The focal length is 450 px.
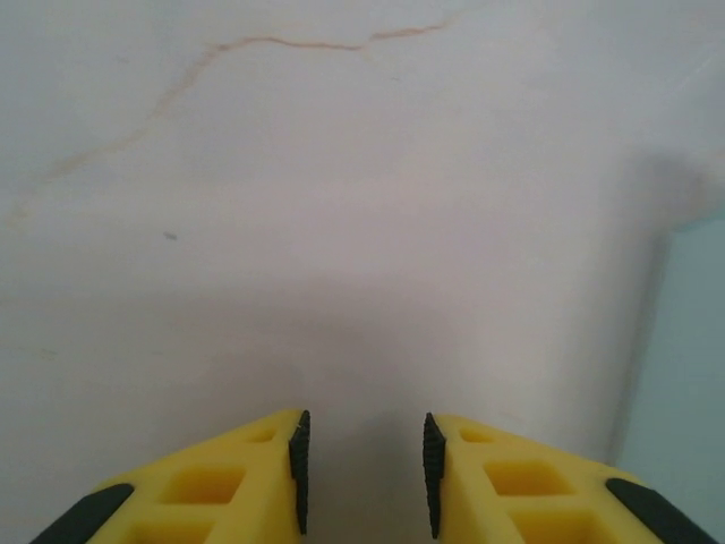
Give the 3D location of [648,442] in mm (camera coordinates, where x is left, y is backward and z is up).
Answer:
(-76, -117, -45)

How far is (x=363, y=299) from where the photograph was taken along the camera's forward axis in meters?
0.107

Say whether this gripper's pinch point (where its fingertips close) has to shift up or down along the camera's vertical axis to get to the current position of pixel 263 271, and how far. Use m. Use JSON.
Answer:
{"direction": "up", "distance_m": 0.035}

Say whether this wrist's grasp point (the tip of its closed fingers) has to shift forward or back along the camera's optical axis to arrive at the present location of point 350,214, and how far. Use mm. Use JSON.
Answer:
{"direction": "forward", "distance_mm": 18}

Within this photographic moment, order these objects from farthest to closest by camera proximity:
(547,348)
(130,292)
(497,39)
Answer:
(497,39) → (547,348) → (130,292)

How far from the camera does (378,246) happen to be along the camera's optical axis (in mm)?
112

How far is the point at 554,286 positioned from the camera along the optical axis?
123mm

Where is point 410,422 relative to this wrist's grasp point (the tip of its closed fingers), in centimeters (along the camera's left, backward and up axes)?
(-0.9, -0.8, 0.0)

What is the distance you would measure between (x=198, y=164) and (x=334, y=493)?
80 mm

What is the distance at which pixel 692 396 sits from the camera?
0.410 feet

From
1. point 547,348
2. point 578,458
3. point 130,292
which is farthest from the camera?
point 547,348

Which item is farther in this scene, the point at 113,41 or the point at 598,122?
the point at 598,122

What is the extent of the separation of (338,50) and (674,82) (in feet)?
0.420

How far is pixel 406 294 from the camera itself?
0.361 feet

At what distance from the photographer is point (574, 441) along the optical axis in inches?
4.39

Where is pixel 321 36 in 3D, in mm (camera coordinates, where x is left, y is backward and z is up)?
(12, -125, 66)

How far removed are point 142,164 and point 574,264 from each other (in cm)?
11.6

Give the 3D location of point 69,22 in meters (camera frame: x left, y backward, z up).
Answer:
(0.071, -0.106, 0.060)

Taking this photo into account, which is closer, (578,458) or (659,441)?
(578,458)

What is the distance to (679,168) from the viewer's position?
150 mm

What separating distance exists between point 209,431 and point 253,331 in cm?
2.2

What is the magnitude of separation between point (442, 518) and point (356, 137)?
90mm

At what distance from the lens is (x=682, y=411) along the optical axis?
123mm

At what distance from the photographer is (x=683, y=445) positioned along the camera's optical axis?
0.393 ft

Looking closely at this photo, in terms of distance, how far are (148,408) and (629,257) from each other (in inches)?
5.30

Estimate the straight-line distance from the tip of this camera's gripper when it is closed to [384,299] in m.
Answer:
0.032
